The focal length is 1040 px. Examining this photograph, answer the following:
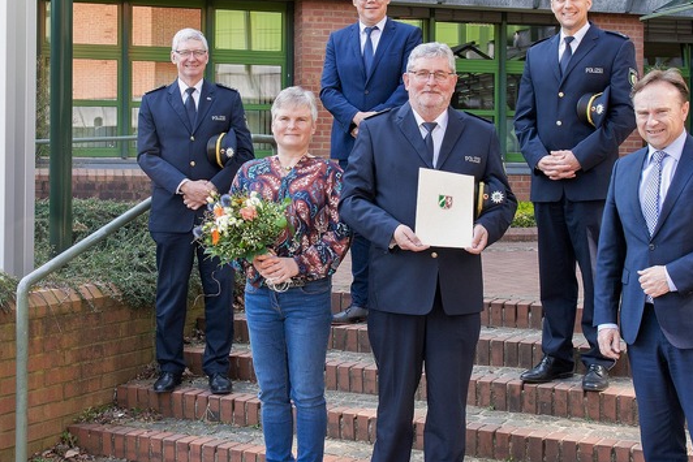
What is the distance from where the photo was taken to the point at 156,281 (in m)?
6.23

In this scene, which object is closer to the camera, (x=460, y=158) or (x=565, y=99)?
(x=460, y=158)

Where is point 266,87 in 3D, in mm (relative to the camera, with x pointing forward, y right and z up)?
(14696, -1136, 2032)

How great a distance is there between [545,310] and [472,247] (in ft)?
4.22

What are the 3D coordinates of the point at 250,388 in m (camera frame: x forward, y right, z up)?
(6.15, -0.57, -0.93)

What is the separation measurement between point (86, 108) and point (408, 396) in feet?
34.6

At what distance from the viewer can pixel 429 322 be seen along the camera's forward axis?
451cm

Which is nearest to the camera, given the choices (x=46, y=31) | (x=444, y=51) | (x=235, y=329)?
(x=444, y=51)

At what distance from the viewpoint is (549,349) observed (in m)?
5.51

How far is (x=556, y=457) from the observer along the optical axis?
5.03 m

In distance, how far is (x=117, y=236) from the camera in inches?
298

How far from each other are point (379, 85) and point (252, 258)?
6.36 ft

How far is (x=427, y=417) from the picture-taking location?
454cm

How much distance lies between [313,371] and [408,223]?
811mm

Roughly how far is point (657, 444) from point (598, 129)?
5.90ft

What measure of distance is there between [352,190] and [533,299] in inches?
98.5

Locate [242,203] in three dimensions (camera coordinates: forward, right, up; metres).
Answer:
(4.52, -0.45, 0.12)

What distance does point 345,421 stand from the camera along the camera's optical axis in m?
5.55

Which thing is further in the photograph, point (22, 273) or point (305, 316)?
point (22, 273)

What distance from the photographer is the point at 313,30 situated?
46.4 feet

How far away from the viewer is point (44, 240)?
301 inches

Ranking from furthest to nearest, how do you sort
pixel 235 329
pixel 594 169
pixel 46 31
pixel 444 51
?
1. pixel 46 31
2. pixel 235 329
3. pixel 594 169
4. pixel 444 51

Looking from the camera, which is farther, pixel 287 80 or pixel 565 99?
pixel 287 80
